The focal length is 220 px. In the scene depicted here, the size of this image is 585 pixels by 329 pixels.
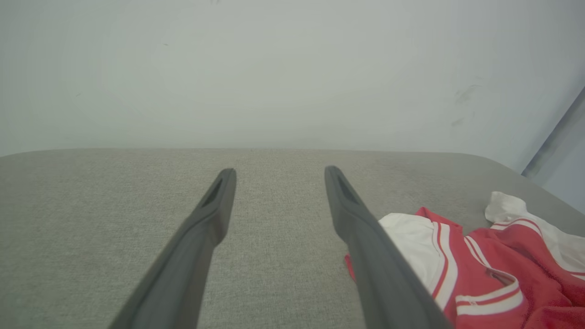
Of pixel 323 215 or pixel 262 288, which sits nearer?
pixel 262 288

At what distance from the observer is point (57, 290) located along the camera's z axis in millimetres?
181

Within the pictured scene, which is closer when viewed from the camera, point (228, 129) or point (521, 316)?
point (521, 316)

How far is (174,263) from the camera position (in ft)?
0.202

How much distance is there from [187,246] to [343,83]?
1.974 feet

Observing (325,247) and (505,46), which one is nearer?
(325,247)

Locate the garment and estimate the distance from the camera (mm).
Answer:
[484,269], 214 mm

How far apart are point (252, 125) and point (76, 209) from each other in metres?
0.408

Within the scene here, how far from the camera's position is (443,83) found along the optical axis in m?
0.657

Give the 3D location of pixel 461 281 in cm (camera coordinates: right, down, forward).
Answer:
(15.6, 11.4, 19.7)

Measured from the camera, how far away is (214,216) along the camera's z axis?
0.254 feet

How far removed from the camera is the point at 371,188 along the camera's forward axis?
360 millimetres

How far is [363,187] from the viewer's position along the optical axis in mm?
360

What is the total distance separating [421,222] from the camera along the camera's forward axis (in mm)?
267

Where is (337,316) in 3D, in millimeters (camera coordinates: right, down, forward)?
(41, 141, 193)

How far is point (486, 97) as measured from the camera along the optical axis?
71.1 cm

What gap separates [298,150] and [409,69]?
41.7 centimetres

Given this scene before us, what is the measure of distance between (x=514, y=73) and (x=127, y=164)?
3.552ft
